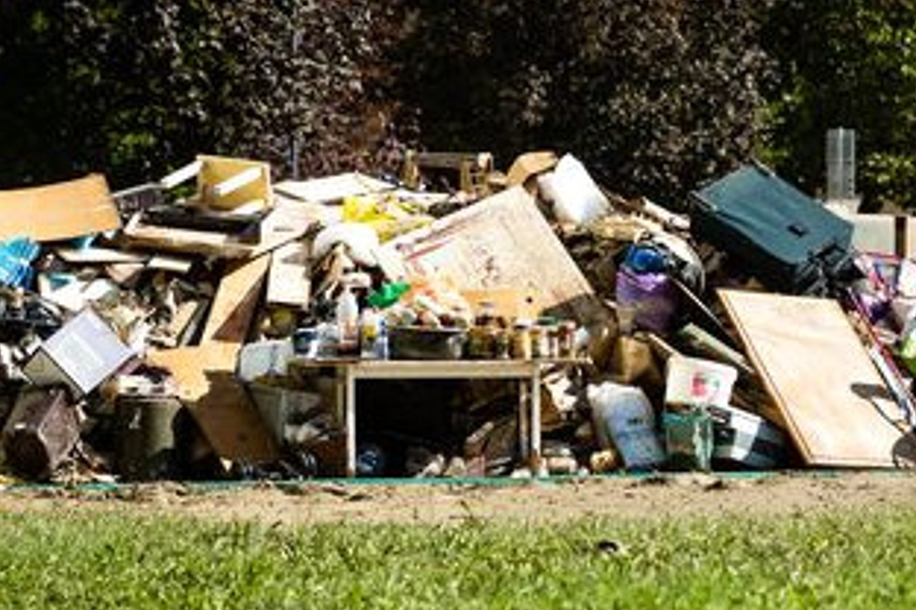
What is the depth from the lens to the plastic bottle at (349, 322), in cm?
1775.8
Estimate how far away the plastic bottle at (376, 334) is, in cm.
1734.4
